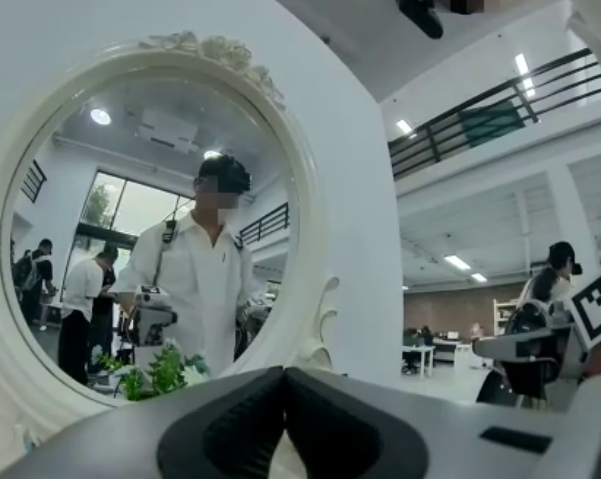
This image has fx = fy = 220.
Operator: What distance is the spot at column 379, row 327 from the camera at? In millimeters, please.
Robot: 549 mm.
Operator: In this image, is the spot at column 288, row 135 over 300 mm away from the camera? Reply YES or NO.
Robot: YES.
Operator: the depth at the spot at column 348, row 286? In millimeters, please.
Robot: 491 mm.
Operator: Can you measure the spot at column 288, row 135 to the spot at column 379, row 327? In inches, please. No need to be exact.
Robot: 20 in.
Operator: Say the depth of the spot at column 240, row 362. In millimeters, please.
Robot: 287 mm.
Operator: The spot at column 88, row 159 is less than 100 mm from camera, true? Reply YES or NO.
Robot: NO.
